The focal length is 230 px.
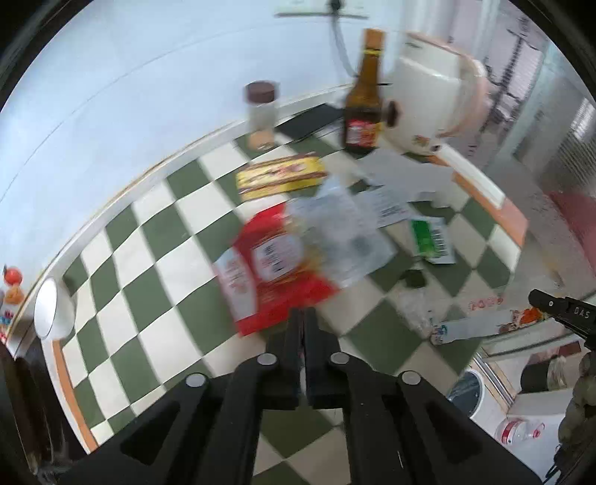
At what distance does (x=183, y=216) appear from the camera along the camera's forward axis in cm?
35.2

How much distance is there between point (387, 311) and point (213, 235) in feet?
0.92

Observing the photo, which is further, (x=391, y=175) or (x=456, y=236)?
(x=391, y=175)

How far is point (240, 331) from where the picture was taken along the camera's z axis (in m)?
0.27

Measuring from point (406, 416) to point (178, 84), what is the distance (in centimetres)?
45.9

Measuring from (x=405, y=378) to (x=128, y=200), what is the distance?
0.48 metres

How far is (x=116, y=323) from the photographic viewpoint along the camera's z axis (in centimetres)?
26.3

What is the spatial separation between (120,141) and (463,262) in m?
0.61

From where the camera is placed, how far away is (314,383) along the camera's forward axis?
0.07 meters

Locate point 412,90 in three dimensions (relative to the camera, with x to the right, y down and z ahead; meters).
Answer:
(0.200, -0.291, 0.295)

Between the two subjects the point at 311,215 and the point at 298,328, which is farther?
the point at 311,215

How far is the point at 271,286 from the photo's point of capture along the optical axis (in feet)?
0.97

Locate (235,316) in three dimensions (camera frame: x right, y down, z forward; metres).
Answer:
(-0.083, 0.081, 0.279)

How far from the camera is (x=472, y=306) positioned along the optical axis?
0.28m

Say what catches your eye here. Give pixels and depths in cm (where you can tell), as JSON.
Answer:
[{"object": "crumpled clear plastic bag", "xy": [342, 238]}, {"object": "table", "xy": [149, 238], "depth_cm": 33.0}, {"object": "cream kettle", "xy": [428, 100], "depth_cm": 29.2}, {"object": "red snack bag", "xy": [268, 268], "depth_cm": 30.7}]

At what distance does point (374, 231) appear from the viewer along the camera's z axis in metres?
0.34

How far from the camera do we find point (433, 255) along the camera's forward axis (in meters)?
0.32

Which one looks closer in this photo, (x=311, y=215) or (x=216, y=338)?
(x=216, y=338)
